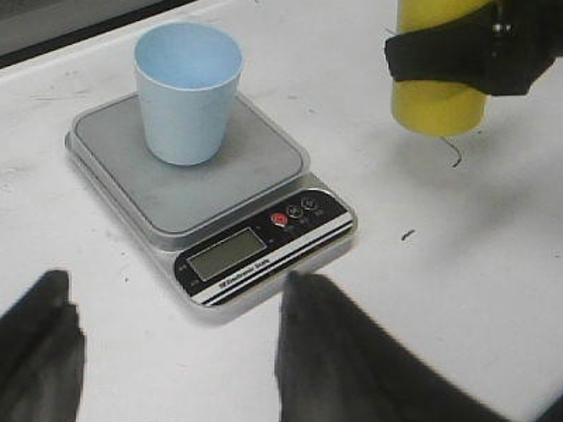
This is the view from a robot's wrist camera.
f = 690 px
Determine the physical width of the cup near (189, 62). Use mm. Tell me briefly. Measured across, the cup near (189, 62) comes to 64 millimeters.
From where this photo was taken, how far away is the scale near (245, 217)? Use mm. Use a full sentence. In camera coordinates, the scale near (245, 217) has a depth of 490 millimeters.
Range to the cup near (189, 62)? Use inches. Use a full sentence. Looking through the camera, the cup near (189, 62) is about 19.7 inches away.
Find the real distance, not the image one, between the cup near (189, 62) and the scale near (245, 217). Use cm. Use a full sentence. The actual distance between the cup near (189, 62) and the scale near (245, 217) is close to 11.9 centimeters.
